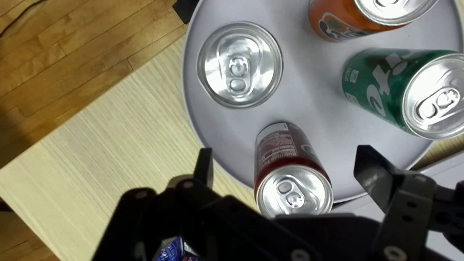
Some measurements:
Q: A gripper sweeps horizontally across the image from the left edge to the right edge. Which does it pass first, the orange can at 343,19 or the silver can at 240,63?
A: the silver can
Q: In normalised coordinates running from -1 at the left edge to +1 at the right edge, is the green can at 403,82's horizontal coordinate negative or positive?
A: positive
Q: Turning the camera which way, left or right, would fail to move the green can at 403,82 toward the centre of the frame?
A: left
Q: The gripper is over the orange can at 343,19 and must go to the silver can at 240,63. Which way across the image should it move, right or left?
A: left
